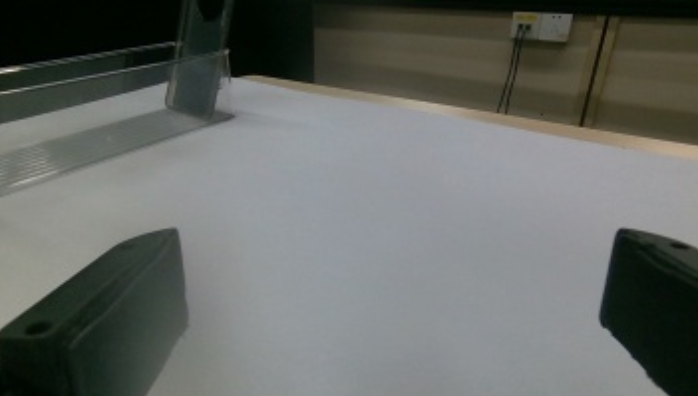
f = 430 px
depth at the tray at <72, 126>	36.0 cm
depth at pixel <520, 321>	20.1 cm
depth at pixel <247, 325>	20.5 cm
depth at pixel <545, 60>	139.1 cm
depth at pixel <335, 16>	171.4 cm
